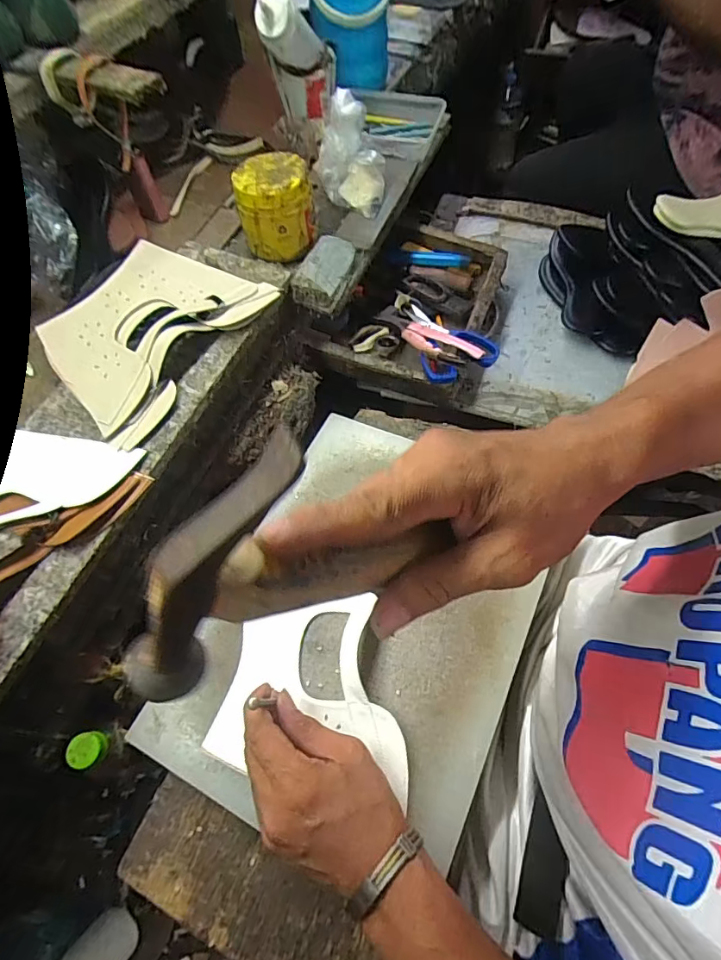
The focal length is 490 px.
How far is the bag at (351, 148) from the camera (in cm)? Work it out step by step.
Edges: (349, 90), (349, 209)
True span ≈ 16.0 cm
Span in the image = 209 − 90 = 119 px
Depth = focal length × true span ÷ span in the image = 490 × 16.0 ÷ 119 = 65.9 cm
